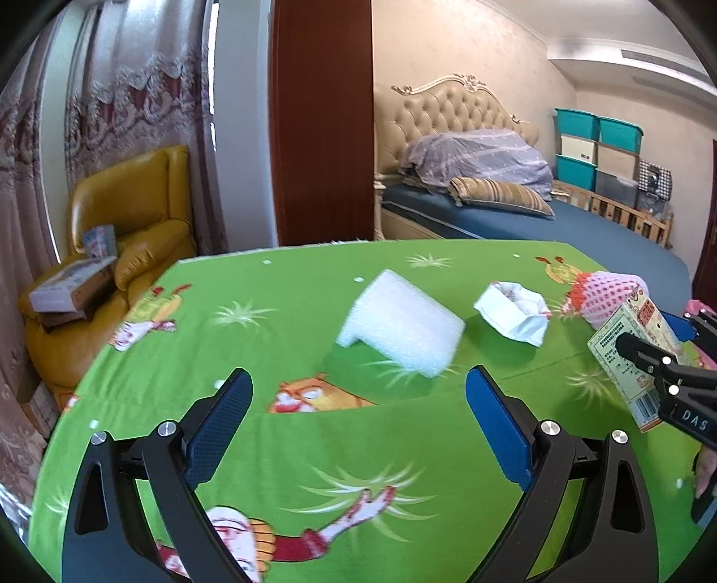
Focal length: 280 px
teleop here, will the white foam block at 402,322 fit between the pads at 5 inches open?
Yep.
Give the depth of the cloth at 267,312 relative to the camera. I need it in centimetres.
That's 28.6 centimetres.
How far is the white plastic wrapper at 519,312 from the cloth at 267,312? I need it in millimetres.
Roughly 248 millimetres.
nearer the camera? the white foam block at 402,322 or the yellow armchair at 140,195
Closer: the white foam block
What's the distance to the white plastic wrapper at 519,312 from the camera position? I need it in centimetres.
I'd say 21.2 centimetres.
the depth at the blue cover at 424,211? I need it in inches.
The depth is 59.0 inches.
